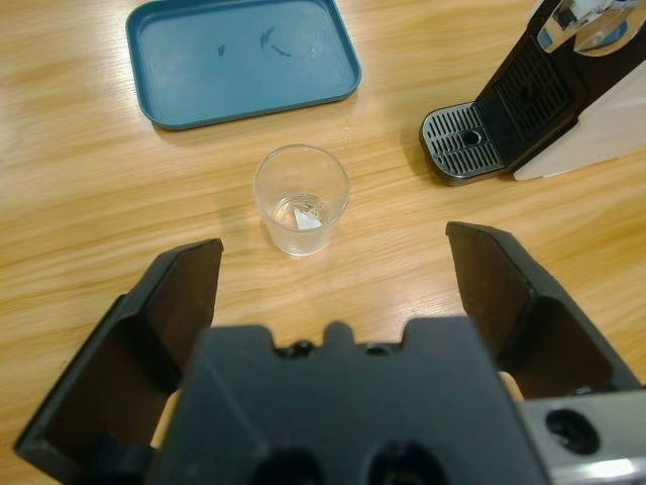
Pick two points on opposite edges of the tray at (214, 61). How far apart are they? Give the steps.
Actual size ≈ 24.2 cm
Opposite edges: (134, 71), (346, 32)
Apparent size = √((346 - 134)² + (71 - 32)²) = 216 px
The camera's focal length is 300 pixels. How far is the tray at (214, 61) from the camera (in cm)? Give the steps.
Depth = focal length · actual size / apparent size = 300 · 24.2 / 216 = 33.6 cm
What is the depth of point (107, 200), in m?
0.29
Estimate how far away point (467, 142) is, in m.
0.32
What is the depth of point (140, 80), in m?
0.31
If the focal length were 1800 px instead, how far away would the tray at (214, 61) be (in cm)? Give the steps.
Depth = focal length · actual size / apparent size = 1800 · 24.2 / 216 = 201.7 cm
